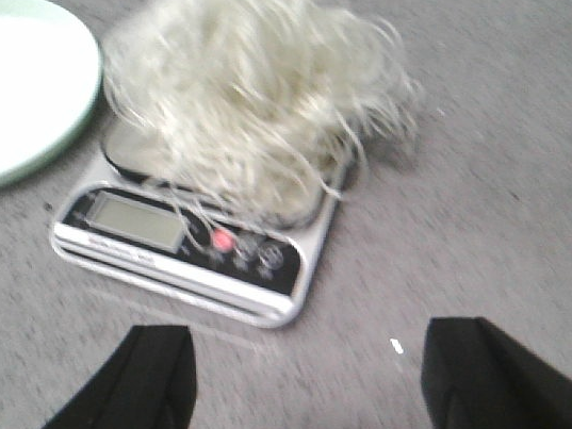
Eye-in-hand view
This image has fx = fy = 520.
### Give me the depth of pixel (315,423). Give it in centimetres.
27.2 centimetres

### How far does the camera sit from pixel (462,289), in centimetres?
31.5 centimetres

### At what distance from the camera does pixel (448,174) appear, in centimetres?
36.3 centimetres

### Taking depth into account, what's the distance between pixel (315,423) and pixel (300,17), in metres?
0.213 metres

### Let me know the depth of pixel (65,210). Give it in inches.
12.3 inches

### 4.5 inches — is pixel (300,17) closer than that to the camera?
No

